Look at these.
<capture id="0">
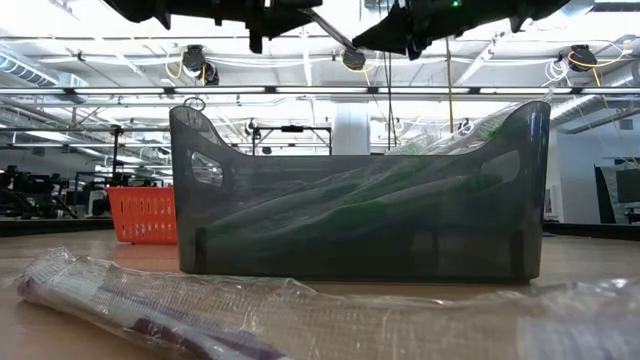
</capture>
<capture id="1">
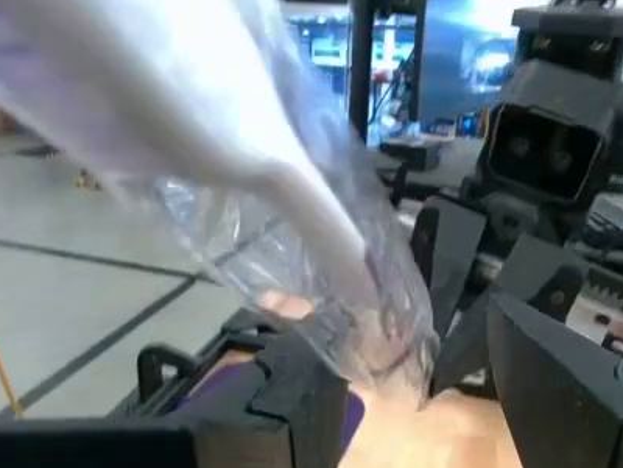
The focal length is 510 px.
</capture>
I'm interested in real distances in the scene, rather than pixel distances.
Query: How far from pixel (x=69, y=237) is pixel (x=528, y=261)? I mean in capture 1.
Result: About 3.63 m.
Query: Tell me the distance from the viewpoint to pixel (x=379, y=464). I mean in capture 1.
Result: That's 0.50 m.
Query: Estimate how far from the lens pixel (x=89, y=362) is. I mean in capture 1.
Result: 2.15 m or so.
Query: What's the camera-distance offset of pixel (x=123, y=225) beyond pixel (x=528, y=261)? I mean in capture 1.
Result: Estimated 3.48 m.
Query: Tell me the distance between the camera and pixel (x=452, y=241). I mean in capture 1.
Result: Roughly 0.21 m.
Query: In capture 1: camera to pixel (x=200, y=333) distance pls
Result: 2.37 m.
